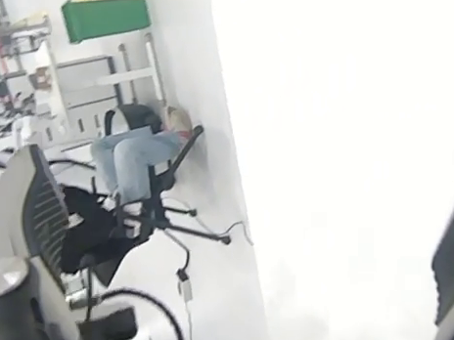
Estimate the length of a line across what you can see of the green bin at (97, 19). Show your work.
Real size ≈ 48.5 cm
Opposite edges: (64, 24), (146, 7)
Apparent size = sqrt((146 - 64)^2 + (24 - 7)^2) = 84 px
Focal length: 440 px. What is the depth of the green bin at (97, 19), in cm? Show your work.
Distance = focal length * real size / apparent size = 440 * 48.5 / 84 = 254.0 cm
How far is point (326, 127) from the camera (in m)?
0.411
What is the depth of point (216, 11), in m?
0.540
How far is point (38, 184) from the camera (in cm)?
10.4
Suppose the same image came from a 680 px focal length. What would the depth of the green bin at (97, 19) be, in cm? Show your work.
Distance = focal length * real size / apparent size = 680 * 48.5 / 84 = 392.6 cm
